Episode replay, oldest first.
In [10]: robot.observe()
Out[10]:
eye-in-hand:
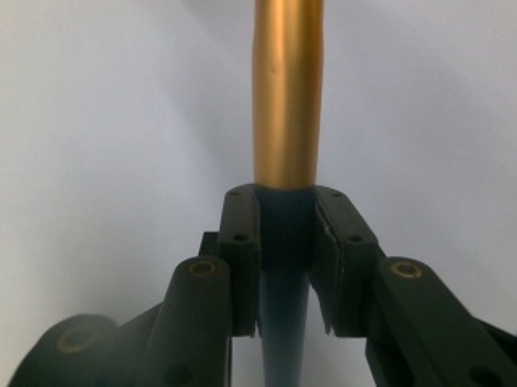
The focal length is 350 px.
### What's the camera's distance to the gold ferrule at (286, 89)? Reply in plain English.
The gold ferrule at (286, 89) sits about 7.2 cm away.

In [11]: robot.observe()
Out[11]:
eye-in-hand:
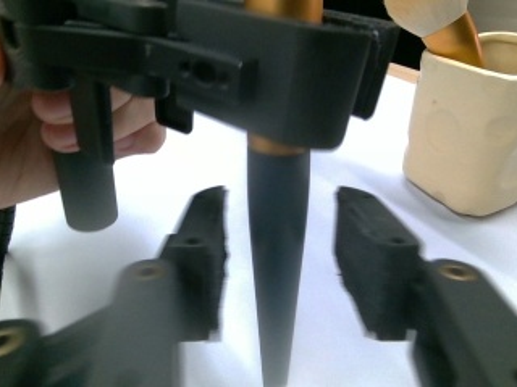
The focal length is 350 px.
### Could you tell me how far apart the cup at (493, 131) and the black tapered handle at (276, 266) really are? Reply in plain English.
About 19.9 cm apart.

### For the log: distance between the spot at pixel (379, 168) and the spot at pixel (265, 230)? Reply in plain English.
Somewhere around 26.9 cm.

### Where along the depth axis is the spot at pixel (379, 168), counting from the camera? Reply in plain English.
About 32.9 cm.

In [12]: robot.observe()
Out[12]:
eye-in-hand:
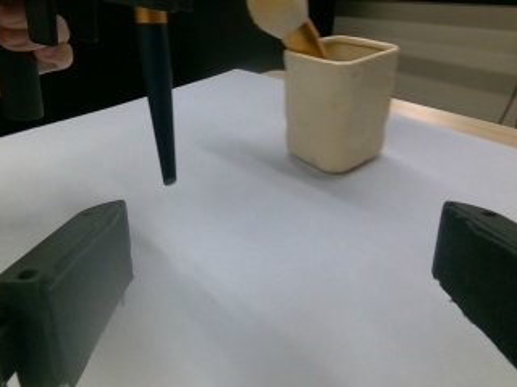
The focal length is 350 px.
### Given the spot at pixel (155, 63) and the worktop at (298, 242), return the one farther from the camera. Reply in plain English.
The worktop at (298, 242) is deeper.

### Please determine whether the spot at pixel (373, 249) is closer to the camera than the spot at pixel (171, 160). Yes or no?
no

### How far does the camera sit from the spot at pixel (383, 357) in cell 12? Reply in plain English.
The camera is 19.3 cm from the spot at pixel (383, 357) in cell 12.

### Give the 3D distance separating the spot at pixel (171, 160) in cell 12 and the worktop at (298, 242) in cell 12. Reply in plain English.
Around 11.5 cm, point to point.

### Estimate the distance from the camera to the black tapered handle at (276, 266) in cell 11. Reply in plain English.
8.8 cm or so.

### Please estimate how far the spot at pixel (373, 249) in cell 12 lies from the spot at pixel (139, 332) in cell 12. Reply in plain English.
Estimated: 17.1 cm.

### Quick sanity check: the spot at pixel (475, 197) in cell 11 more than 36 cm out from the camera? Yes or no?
no

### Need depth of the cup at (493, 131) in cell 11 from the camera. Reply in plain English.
It's 21.7 cm away.

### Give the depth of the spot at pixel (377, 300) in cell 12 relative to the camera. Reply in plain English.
It's roughly 22.3 cm from the lens.

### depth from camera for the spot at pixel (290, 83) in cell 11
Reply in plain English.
Depth: 6.5 cm.

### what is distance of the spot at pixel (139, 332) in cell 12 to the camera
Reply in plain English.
Around 21.3 cm.

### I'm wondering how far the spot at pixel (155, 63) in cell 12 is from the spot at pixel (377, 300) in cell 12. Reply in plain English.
I get 19.6 cm.

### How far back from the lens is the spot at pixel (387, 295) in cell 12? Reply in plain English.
Its depth is about 22.5 cm.

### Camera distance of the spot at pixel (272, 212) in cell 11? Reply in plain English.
It's roughly 8.3 cm from the lens.

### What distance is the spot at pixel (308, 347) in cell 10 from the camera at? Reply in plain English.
Estimated at 15.2 cm.

